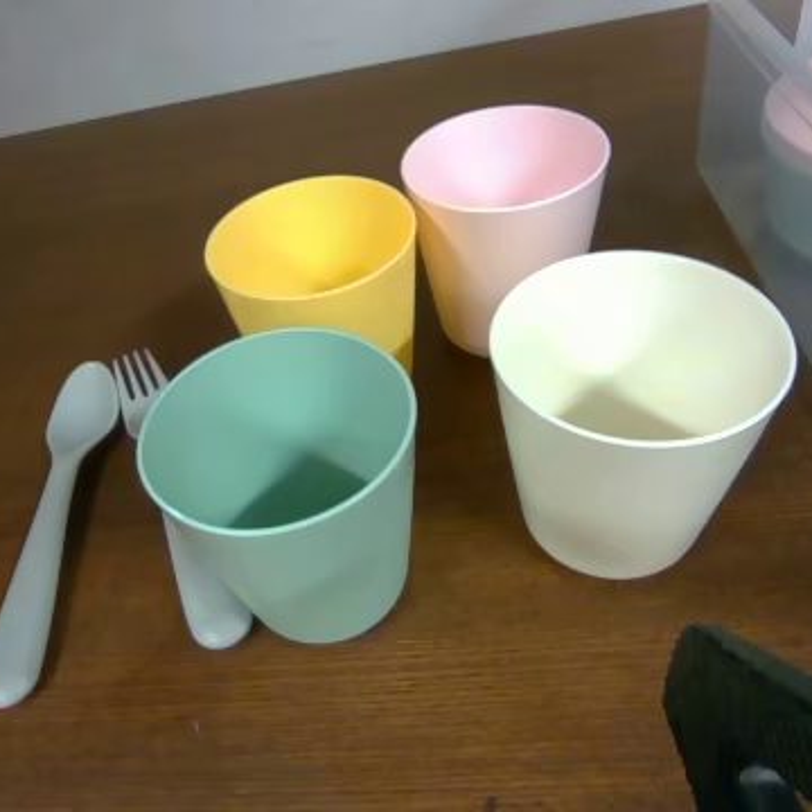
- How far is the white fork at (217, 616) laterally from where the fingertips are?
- 3.7 centimetres to the left.
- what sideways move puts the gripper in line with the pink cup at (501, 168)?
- 7.4 centimetres to the right.
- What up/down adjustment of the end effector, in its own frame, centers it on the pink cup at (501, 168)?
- 2.7 centimetres up.
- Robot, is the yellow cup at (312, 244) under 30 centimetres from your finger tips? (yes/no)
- Yes.
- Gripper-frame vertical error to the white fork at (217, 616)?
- 10.3 centimetres down.
